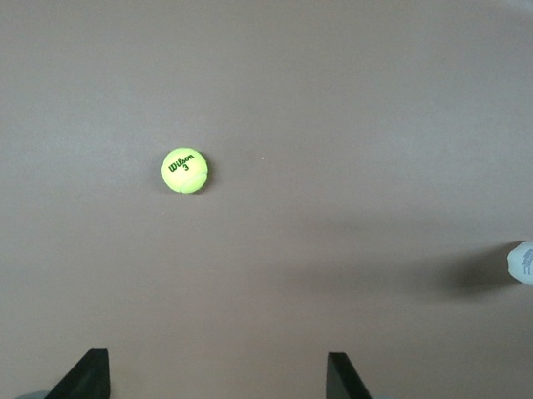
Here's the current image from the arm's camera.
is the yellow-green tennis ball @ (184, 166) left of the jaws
Yes.

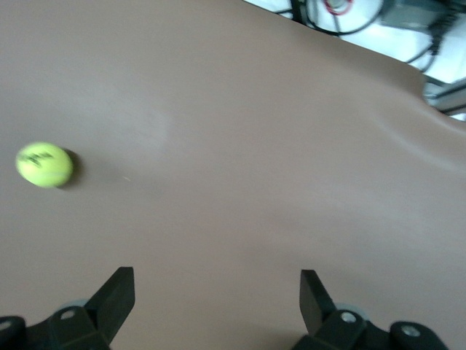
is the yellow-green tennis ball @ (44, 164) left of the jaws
Yes.

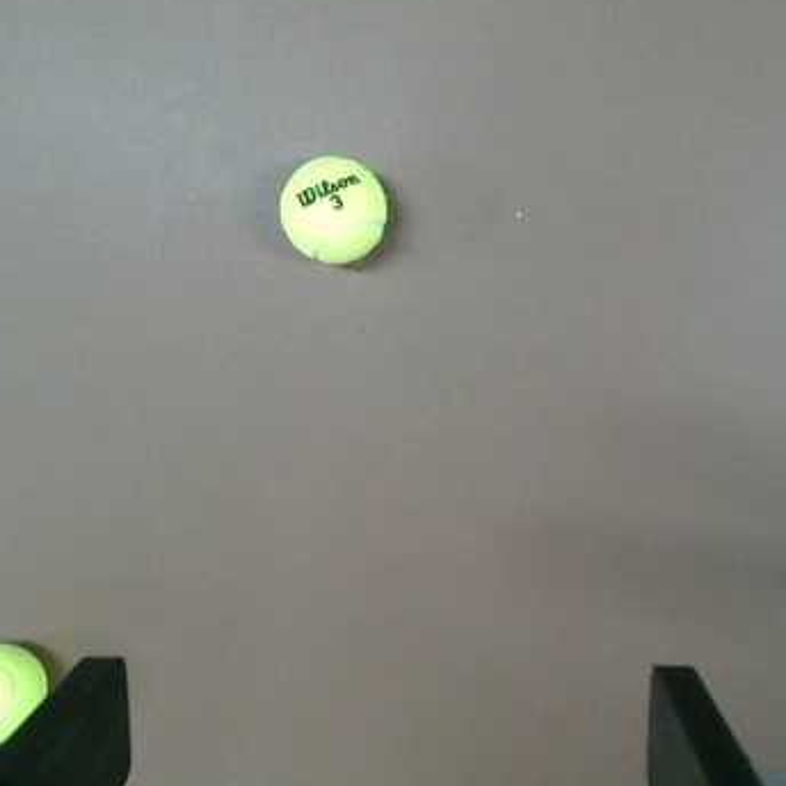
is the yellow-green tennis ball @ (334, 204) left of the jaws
Yes.

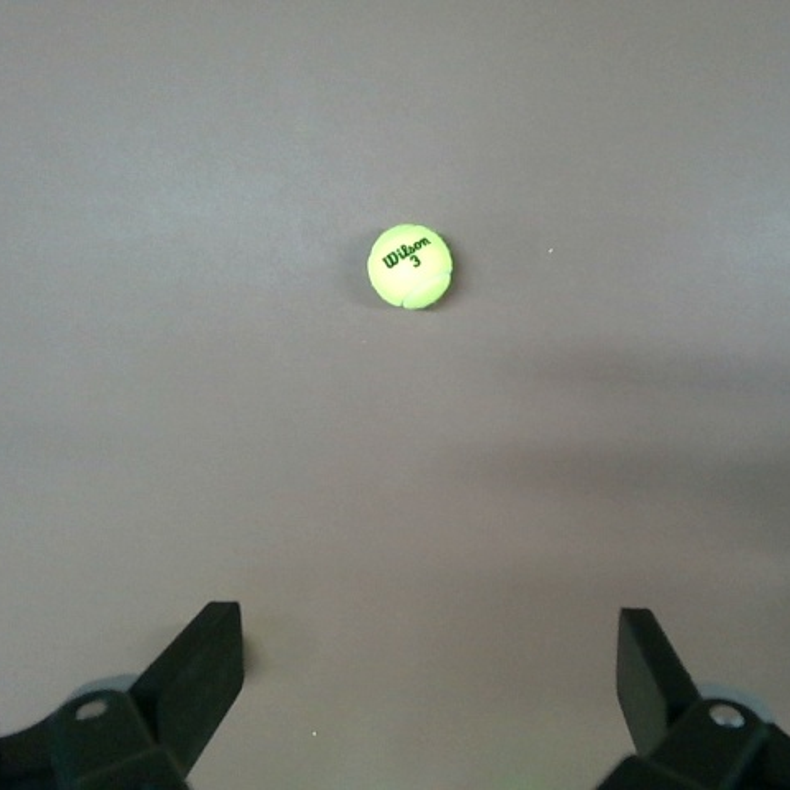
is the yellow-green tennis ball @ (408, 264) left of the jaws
Yes.

